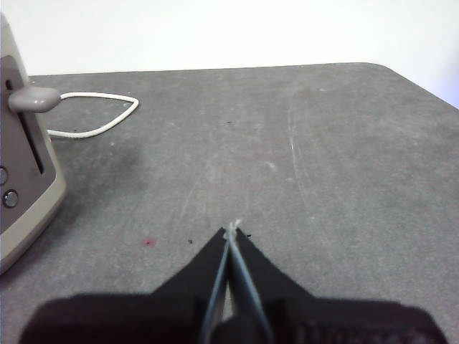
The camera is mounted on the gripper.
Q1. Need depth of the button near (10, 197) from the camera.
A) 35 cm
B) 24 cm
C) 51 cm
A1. B

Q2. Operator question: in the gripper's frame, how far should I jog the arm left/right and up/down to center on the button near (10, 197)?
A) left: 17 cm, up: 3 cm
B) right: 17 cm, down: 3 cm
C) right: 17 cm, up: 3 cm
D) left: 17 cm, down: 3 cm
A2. D

